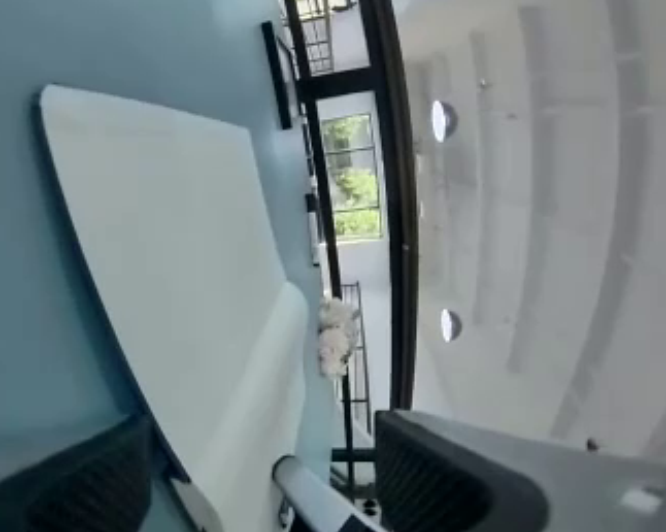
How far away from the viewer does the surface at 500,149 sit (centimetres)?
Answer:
~462.4 cm
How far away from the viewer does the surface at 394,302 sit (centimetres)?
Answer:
~93.7 cm
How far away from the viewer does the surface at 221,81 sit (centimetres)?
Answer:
~19.9 cm
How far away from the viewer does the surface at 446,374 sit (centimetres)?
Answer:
~541.2 cm
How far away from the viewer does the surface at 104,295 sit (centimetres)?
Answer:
~7.5 cm
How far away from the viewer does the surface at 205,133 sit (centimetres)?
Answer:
~15.9 cm
